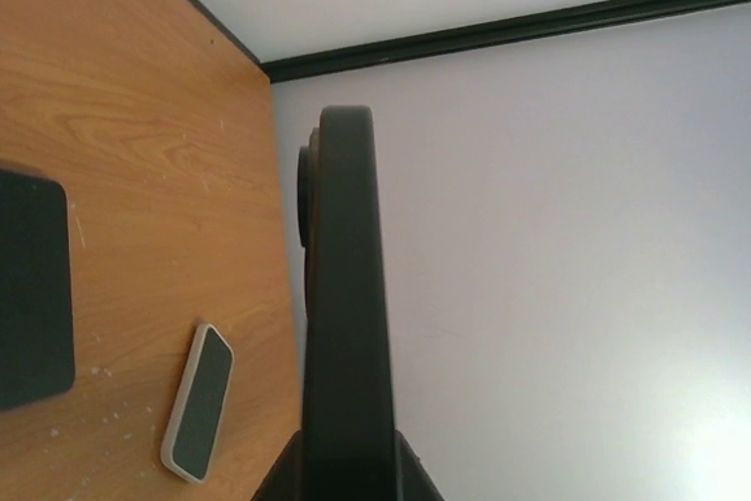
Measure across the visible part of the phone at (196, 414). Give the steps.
Real size ≈ 15.2 cm
Edges: (179, 475), (220, 336)
Apparent size = √((220 − 179)² + (475 − 336)²) = 145 px
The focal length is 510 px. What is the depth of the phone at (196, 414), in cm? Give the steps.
Depth = focal length × real size / apparent size = 510 × 15.2 / 145 = 53.5 cm
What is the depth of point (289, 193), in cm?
89.3
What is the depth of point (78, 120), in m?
0.39
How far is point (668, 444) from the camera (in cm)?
78.4
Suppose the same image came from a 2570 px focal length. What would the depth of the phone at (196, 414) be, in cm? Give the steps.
Depth = focal length × real size / apparent size = 2570 × 15.2 / 145 = 269.4 cm
